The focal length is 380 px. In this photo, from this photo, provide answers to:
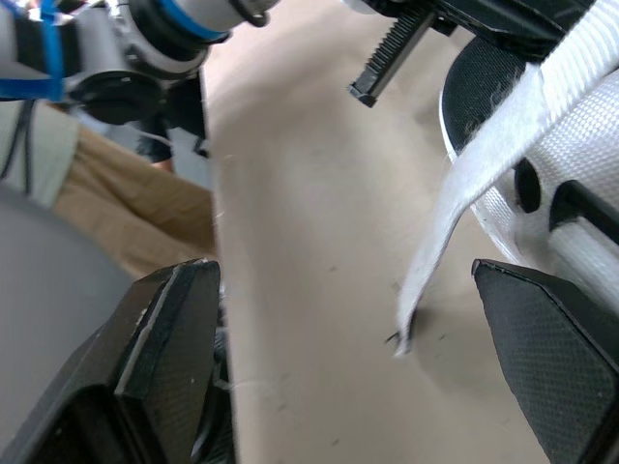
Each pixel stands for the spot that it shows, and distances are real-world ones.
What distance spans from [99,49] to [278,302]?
7.89 inches

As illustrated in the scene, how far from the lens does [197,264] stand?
85mm

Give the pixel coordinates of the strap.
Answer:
[455, 221]

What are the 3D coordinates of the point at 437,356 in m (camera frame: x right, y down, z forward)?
(0.042, 0.041, 0.123)

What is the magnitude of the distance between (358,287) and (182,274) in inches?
3.64

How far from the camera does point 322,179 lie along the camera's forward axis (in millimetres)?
203

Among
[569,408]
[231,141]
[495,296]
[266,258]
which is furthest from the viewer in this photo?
[231,141]

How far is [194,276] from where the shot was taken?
80 mm

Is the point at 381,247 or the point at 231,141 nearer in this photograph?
the point at 381,247

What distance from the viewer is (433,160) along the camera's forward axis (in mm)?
164

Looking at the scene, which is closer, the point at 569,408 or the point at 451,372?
the point at 569,408

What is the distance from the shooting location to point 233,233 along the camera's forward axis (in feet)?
0.757

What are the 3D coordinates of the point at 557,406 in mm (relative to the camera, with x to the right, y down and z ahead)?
(44, 31, 67)

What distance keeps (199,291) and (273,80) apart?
241 millimetres

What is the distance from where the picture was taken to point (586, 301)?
67 mm

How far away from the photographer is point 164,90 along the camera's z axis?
274 mm

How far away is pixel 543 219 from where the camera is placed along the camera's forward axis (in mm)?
96
